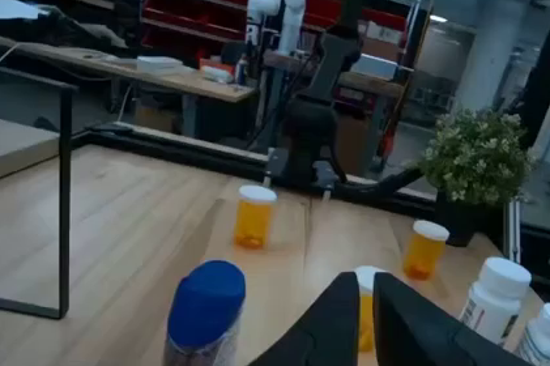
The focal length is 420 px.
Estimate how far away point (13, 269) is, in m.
0.370
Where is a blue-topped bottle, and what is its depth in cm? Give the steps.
Position in the image: (201, 337)
Endpoints: (170, 312), (237, 324)
Span in the image = √((237 - 170)² + (324 - 312)²) = 68 px
Physical span ≈ 4.0 cm
Depth = focal length × physical span / span in the image = 420 × 4.0 / 68 = 24.7 cm
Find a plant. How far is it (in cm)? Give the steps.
Position in the image: (474, 165)
Endpoints: (424, 152), (531, 160)
Span in the image = √((531 - 424)² + (160 - 152)²) = 107 px
Physical span ≈ 15.3 cm
Depth = focal length × physical span / span in the image = 420 × 15.3 / 107 = 60.1 cm
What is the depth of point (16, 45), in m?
2.101
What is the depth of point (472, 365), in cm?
6.2
